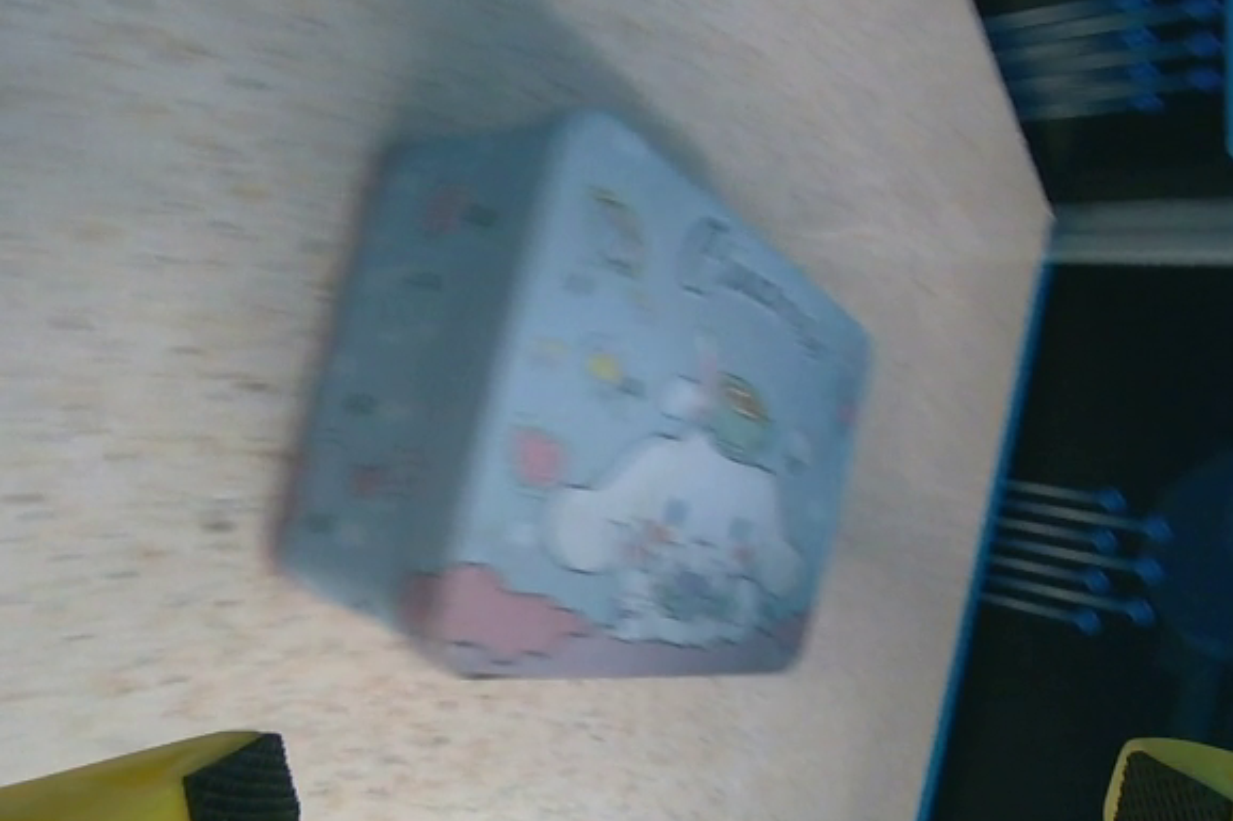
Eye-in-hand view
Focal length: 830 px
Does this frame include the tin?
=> Yes.
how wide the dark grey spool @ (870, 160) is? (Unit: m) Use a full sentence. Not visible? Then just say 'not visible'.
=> not visible
